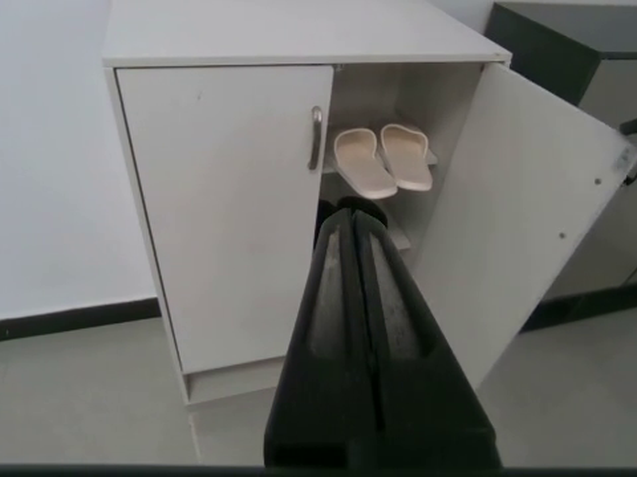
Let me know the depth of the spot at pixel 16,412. approx. 835 millimetres
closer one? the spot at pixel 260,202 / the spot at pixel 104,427 the spot at pixel 260,202
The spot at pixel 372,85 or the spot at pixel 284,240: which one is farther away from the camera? the spot at pixel 372,85
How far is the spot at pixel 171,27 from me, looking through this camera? approx. 477 millimetres
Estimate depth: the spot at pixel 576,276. approx. 975 millimetres
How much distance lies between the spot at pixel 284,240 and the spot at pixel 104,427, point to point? approx. 564 millimetres
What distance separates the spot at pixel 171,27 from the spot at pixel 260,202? approx. 223 millimetres
